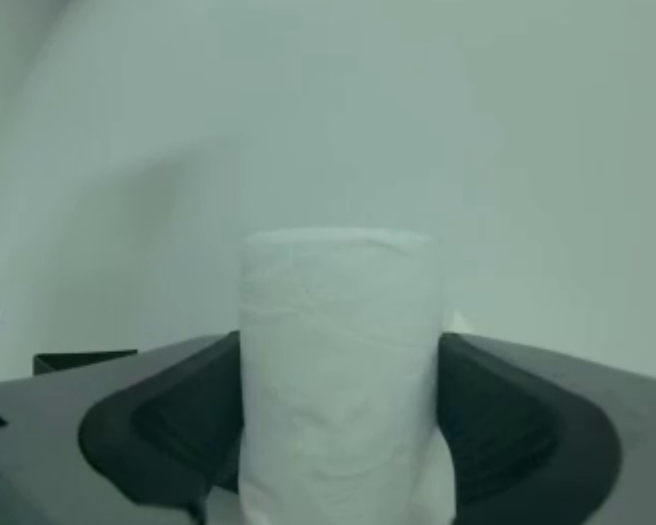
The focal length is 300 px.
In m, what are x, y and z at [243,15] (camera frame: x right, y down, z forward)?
(-0.113, -0.305, 0.295)

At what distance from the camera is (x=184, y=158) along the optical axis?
0.283 m

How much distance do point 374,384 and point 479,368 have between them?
2.9cm

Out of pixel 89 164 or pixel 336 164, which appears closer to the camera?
pixel 336 164

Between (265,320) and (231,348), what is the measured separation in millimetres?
15

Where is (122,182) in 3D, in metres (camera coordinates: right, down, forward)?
(-0.247, -0.083, 0.318)

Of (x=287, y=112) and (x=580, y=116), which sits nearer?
(x=580, y=116)

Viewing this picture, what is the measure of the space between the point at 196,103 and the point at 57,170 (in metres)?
0.326

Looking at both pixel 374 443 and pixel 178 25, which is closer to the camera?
pixel 374 443

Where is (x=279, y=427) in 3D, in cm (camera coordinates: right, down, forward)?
(-1.5, 5.2, 9.4)

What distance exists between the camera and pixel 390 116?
0.691 ft

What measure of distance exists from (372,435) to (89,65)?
754 millimetres

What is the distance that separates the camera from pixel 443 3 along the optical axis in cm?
20.3

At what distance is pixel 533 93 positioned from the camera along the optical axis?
0.173 metres

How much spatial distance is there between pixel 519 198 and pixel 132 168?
15.33 inches

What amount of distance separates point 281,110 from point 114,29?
1.889ft

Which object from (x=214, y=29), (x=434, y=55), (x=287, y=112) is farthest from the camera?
(x=214, y=29)

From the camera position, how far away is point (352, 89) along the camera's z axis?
22.5 centimetres

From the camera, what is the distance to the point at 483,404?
0.248 ft

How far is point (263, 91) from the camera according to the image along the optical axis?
0.850 feet

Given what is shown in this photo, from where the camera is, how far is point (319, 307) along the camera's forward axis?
3.32 inches

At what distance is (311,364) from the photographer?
0.087m

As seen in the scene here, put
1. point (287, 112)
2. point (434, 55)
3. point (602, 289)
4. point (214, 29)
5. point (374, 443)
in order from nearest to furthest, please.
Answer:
point (374, 443) → point (602, 289) → point (434, 55) → point (287, 112) → point (214, 29)
